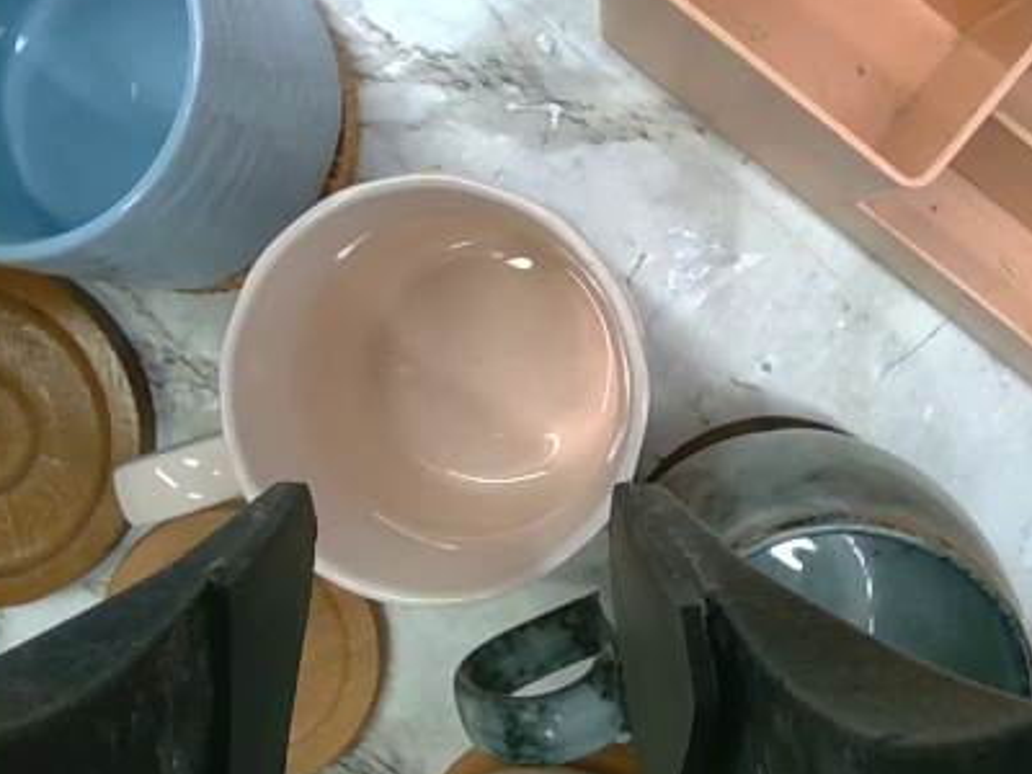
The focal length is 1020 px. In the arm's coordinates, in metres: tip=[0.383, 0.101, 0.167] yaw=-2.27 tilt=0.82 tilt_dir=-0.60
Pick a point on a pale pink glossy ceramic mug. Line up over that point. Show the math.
Pale pink glossy ceramic mug: at (437, 365)
Going straight down, the gripper lands at: (526, 406)
Error right in the image ≈ -0.026 m
Error up in the image ≈ 0.012 m
Image right, in the arm's axes = (cos(yaw), sin(yaw)) = (cos(-2.27), sin(-2.27)) = (-0.644, -0.765)
Image up, in the arm's axes = (-sin(yaw), cos(yaw)) = (0.765, -0.644)
Move = error right × image right + error up × image up = -0.026 × (-0.644, -0.765) + 0.012 × (0.765, -0.644) = (0.026, 0.012) m
Target = tip + move = (0.383, 0.101) + (0.026, 0.012) = (0.409, 0.113) m
Distance to move = √(0.026² + 0.012²) = 0.029 m
Already lined up (within 0.02 m)? 0.029 ≥ 0.02, so no
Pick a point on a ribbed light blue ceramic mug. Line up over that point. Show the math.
Ribbed light blue ceramic mug: at (70, 81)
Going straight down, the gripper lands at: (526, 406)
Error right in the image ≈ -0.130 m
Error up in the image ≈ 0.094 m
Image right, in the arm's axes = (cos(yaw), sin(yaw)) = (cos(-2.27), sin(-2.27)) = (-0.644, -0.765)
Image up, in the arm's axes = (-sin(yaw), cos(yaw)) = (0.765, -0.644)
Move = error right × image right + error up × image up = -0.130 × (-0.644, -0.765) + 0.094 × (0.765, -0.644) = (0.156, 0.039) m
Target = tip + move = (0.383, 0.101) + (0.156, 0.039) = (0.539, 0.140) m
Distance to move = √(0.156² + 0.039²) = 0.161 m
Already lined up (within 0.02 m)? 0.161 ≥ 0.02, so no
